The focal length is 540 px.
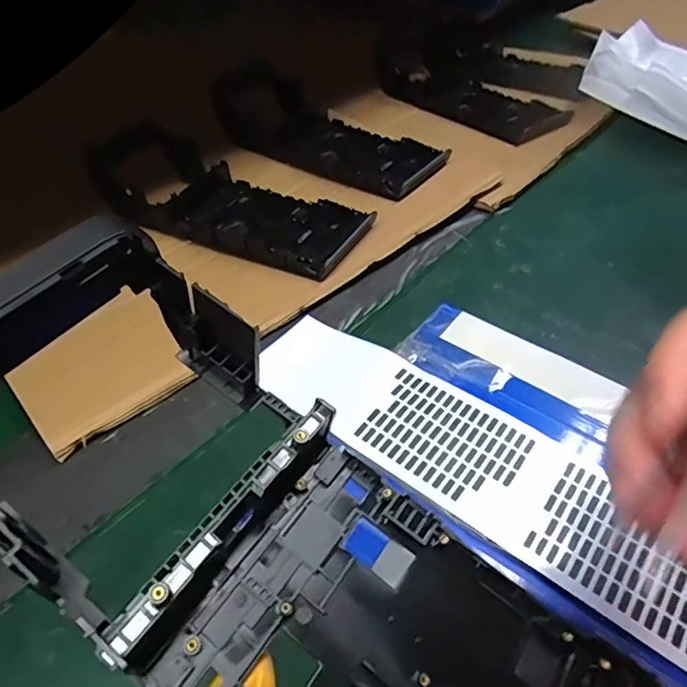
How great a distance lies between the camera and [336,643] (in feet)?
0.428

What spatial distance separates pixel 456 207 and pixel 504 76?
1.098ft

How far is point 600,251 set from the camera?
1.367 ft

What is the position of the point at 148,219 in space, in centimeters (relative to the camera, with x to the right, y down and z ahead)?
(-15.0, -9.6, 41.2)

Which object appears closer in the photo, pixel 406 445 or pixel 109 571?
pixel 109 571

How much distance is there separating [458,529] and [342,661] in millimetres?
121

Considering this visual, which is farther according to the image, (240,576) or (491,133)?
(491,133)

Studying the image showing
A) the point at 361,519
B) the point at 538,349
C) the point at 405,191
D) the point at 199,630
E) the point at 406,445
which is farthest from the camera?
the point at 405,191

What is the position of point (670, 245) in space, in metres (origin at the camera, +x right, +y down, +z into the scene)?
(0.324, -0.097, 0.531)

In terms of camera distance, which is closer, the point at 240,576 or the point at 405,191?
the point at 240,576

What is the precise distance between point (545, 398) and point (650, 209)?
34.4 centimetres

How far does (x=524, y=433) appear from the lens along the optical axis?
268mm

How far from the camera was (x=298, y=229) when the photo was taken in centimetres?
38.7

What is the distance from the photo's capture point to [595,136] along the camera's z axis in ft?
1.697

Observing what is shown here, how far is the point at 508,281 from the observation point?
0.369m

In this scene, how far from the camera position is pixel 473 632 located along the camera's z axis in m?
0.137

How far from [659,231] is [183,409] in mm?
489

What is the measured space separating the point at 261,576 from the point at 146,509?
0.140 metres

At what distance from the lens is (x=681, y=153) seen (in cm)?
49.0

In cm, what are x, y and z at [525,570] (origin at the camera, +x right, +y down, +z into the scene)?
(7.7, 9.5, 22.5)

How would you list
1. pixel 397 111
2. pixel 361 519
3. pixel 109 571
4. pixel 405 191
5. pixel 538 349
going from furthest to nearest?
pixel 397 111 → pixel 405 191 → pixel 538 349 → pixel 109 571 → pixel 361 519

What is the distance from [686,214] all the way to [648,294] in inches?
7.97

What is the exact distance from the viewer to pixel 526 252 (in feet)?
1.281
